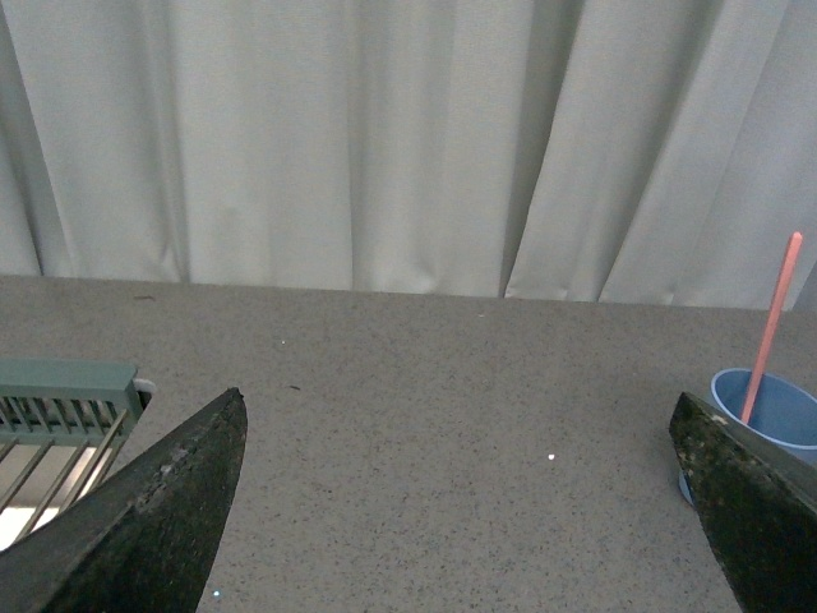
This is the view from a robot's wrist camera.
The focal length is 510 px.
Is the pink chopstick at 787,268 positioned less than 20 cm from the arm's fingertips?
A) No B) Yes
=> A) No
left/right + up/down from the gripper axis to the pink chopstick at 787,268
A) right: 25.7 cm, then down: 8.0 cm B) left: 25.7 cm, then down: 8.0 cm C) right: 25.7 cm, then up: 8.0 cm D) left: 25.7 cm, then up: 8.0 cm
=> A) right: 25.7 cm, then down: 8.0 cm
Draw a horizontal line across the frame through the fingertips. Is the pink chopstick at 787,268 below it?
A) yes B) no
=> B) no
